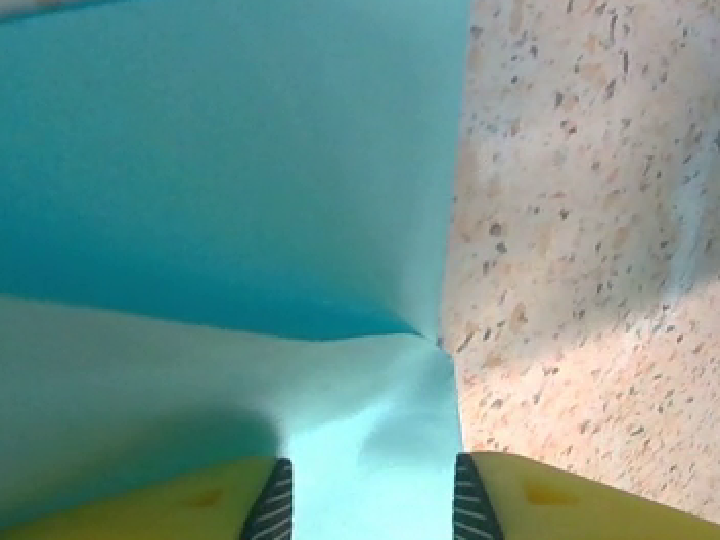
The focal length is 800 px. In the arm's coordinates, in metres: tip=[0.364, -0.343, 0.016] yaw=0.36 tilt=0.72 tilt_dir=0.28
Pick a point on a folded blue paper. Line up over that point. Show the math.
Folded blue paper: pixel (111, 154)
Going straight down, the gripper lands at: (338, 459)
Gap right in the picture ≈ -0.020 m
Gap up in the picture ≈ 0.048 m
Picture right, in the arm's axes = (cos(yaw), sin(yaw)) = (cos(0.36), sin(0.36)) = (0.936, 0.352)
Picture up, in the arm's axes = (-sin(yaw), cos(yaw)) = (-0.352, 0.936)
Move = gap right × picture right + gap up × picture up = -0.020 × (0.936, 0.352) + 0.048 × (-0.352, 0.936) = (-0.036, 0.038) m
Goal = tip + move = (0.364, -0.343) + (-0.036, 0.038) = (0.328, -0.305) m
Length of the move = √((-0.036)² + 0.038²) = 0.052 m
Lined up already (within 0.02 m)? 0.052 ≥ 0.02, so no
